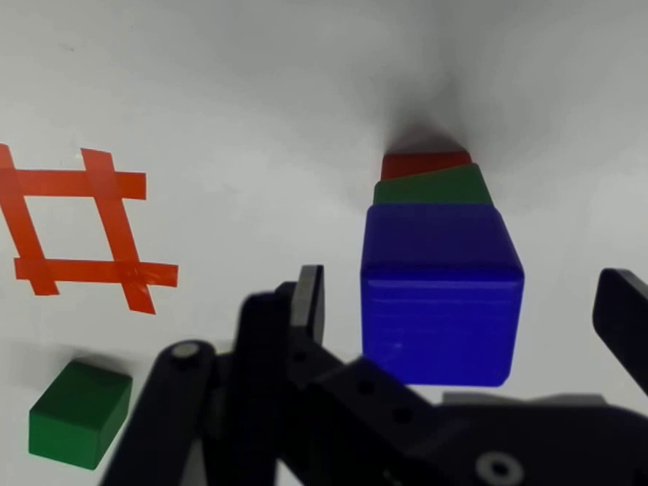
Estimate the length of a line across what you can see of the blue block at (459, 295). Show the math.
Physical span ≈ 4.9 cm
Edges: (361, 295), (521, 295)
Span in pixels = 521 − 361 = 160 px
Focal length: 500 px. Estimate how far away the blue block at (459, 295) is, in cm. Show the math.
Depth = focal length × physical span / span in pixels = 500 × 4.9 / 160 = 15.3 cm
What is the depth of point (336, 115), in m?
0.28
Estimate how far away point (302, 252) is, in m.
0.33
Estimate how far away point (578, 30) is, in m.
0.25
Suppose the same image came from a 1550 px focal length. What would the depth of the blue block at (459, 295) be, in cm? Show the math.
Depth = focal length × physical span / span in pixels = 1550 × 4.9 / 160 = 47.5 cm
